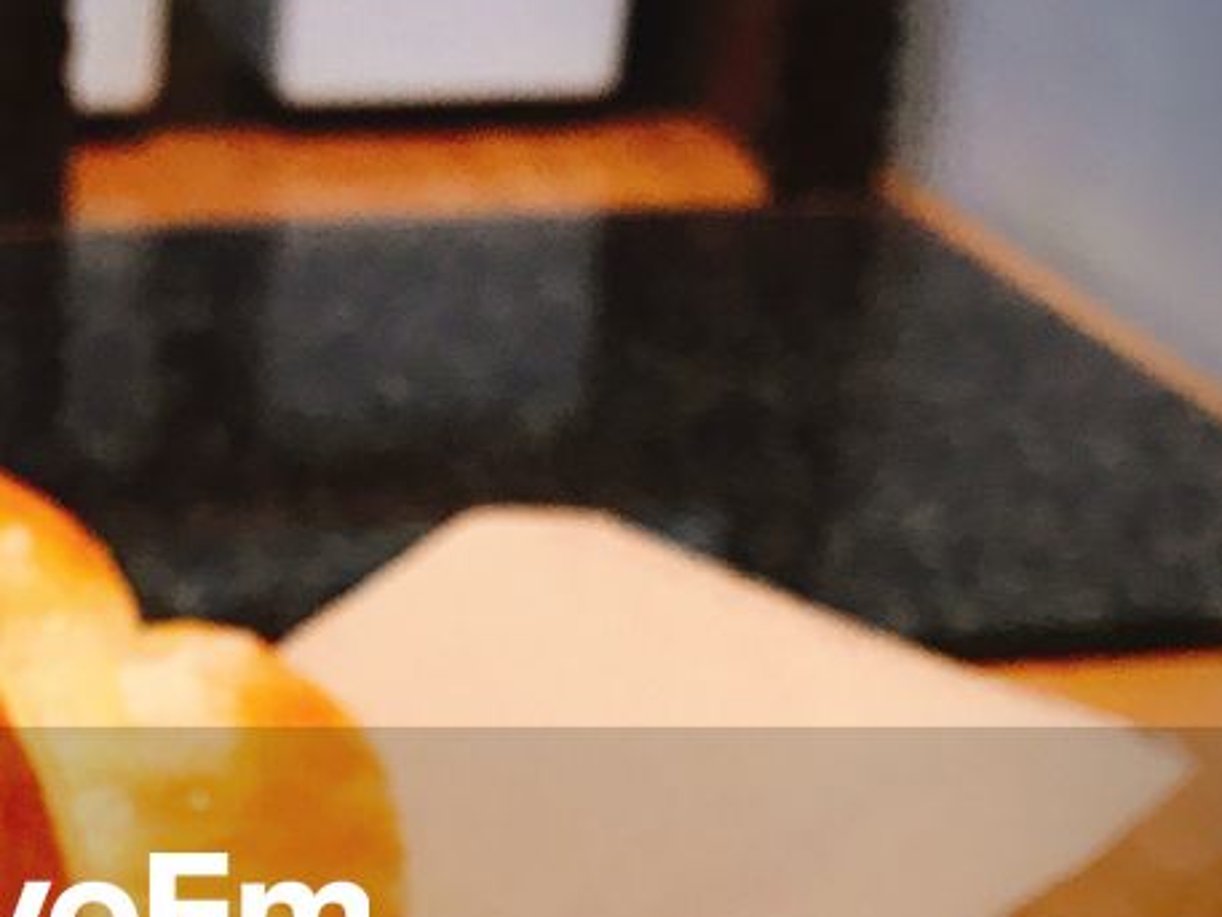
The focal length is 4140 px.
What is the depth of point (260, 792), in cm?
46.4
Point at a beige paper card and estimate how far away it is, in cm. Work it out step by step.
Location: (685, 814)
Endpoints: (287, 648), (1116, 840)
Size in the image = √((1116 - 287)² + (840 - 648)²) = 851 px
True size ≈ 10.3 cm
Depth = focal length × true size / size in the image = 4140 × 10.3 / 851 = 50.1 cm
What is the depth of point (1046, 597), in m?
0.61
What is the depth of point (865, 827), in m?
0.49
